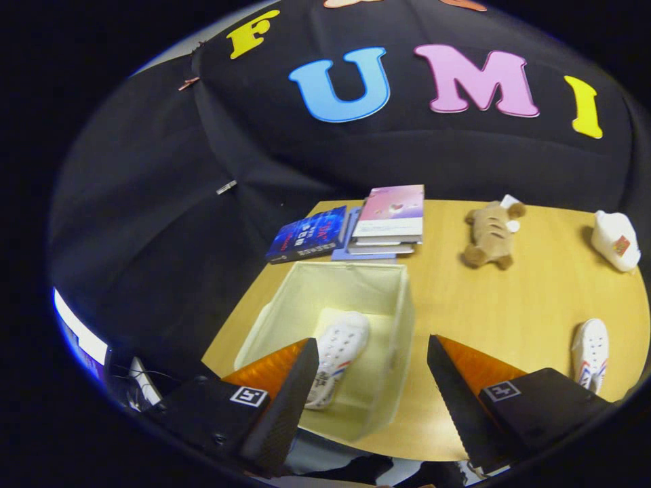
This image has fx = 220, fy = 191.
From this vantage point, how far off is the surface at (398,170) (centimetres)? Return JSON.
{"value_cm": 71.7}
From the camera, how far is the brown plush toy near (491,234) (centimetres)? Return JSON.
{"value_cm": 38.7}
Quick one: the dark blue book near (308,234) or the surface at (278,408), which is farther out from the camera? Return JSON.
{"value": "dark blue book near (308,234)"}
how far away is the wooden table near (530,298) from the camera in this shot
Answer in centimetres. Return JSON.
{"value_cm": 28.5}
What depth does the camera see the surface at (218,347) at (centimetres)? Return JSON.
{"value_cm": 47.4}
The surface at (243,139) and the surface at (513,303): which is further from the camera? Return JSON.
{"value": "surface at (243,139)"}
How far does the camera sit from the surface at (390,278) (centimetres)? Return JSON.
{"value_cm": 30.5}
What's the spatial distance between the surface at (398,170) and the wooden table near (530,298) (centimetres)? Return JSON.
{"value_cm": 62.5}
